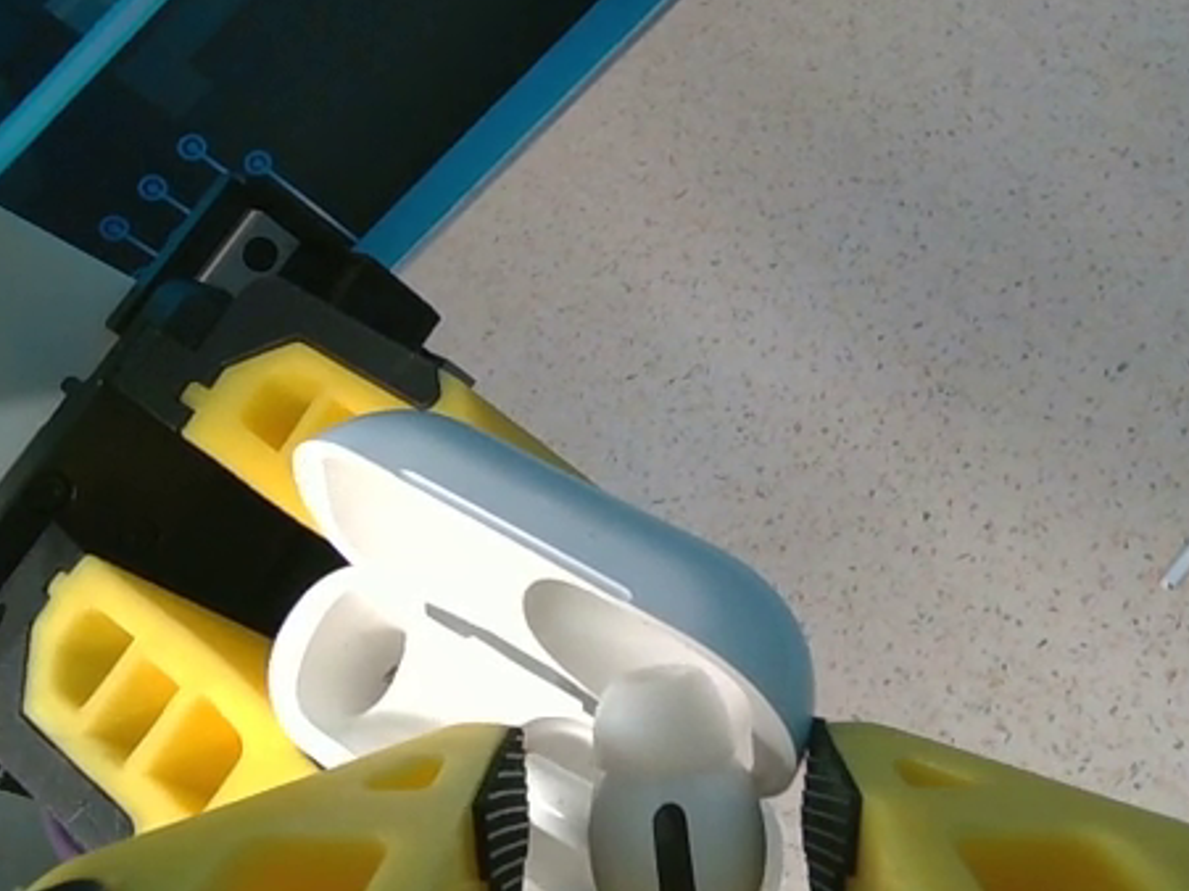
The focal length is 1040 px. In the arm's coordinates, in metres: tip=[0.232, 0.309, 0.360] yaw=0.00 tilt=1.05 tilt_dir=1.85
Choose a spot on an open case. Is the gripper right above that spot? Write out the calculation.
Open case: at (589, 568)
Spot straight below the gripper: (662, 773)
Offset right in the image: about 0.000 m
Offset up in the image: about 0.015 m
Image right, in the arm's axes = (cos(yaw), sin(yaw)) = (cos(0.00), sin(0.00)) = (1.000, 0.000)
Image up, in the arm's axes = (-sin(yaw), cos(yaw)) = (0.000, 1.000)
Move = offset right * image right + offset up * image up = 0.000 * (1.000, 0.000) + 0.015 * (0.000, 1.000) = (0.000, 0.015) m
Goal = tip + move = (0.232, 0.309) + (0.000, 0.015) = (0.232, 0.324) m
Distance to move = sqrt(0.000^2 + 0.015^2) = 0.015 m
Lined up (within 0.02 m)? 0.015 < 0.02, so yes
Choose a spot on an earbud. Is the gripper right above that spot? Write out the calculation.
Earbud: at (670, 868)
Spot straight below the gripper: (662, 773)
Offset right in the image: about 0.003 m
Offset up in the image: about -0.008 m
Image right, in the arm's axes = (cos(yaw), sin(yaw)) = (cos(0.00), sin(0.00)) = (1.000, 0.000)
Image up, in the arm's axes = (-sin(yaw), cos(yaw)) = (0.000, 1.000)
Move = offset right * image right + offset up * image up = 0.003 * (1.000, 0.000) + (-0.008) * (0.000, 1.000) = (0.003, -0.008) m
Goal = tip + move = (0.232, 0.309) + (0.003, -0.008) = (0.235, 0.301) m
Distance to move = sqrt(0.003^2 + (-0.008)^2) = 0.009 m
Lined up (within 0.02 m)? 0.009 < 0.02, so yes
